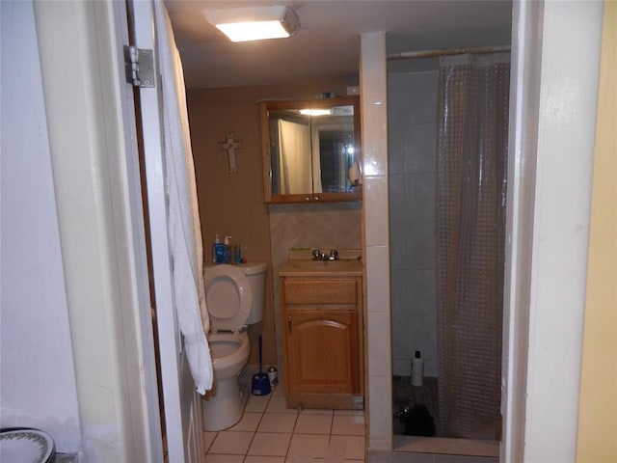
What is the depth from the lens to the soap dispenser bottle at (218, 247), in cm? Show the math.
Edge pixels: (218, 234), (216, 263)
True span across the line of sight ≈ 19.2 cm
Span in pixels = sqrt((218 - 216)^2 + (263 - 234)^2) = 29 px
Focal length ≈ 390 px
Depth = focal length * true span / span in pixels = 390 * 19.2 / 29 = 258.2 cm
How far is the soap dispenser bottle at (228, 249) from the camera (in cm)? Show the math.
Edge pixels: (227, 235), (227, 263)
True span across the line of sight ≈ 18.4 cm
Span in pixels = 263 - 235 = 28 px
Depth = focal length * true span / span in pixels = 390 * 18.4 / 28 = 256.3 cm
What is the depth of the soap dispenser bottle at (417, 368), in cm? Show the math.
Edge pixels: (418, 350), (416, 386)
True span across the line of sight ≈ 23.1 cm
Span in pixels = sqrt((418 - 416)^2 + (386 - 350)^2) = 36 px
Depth = focal length * true span / span in pixels = 390 * 23.1 / 36 = 250.2 cm
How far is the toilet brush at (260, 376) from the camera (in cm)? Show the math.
Edge pixels: (261, 334), (260, 396)
True span across the line of sight ≈ 40.4 cm
Span in pixels = sqrt((261 - 260)^2 + (396 - 334)^2) = 62 px
Depth = focal length * true span / span in pixels = 390 * 40.4 / 62 = 254.1 cm
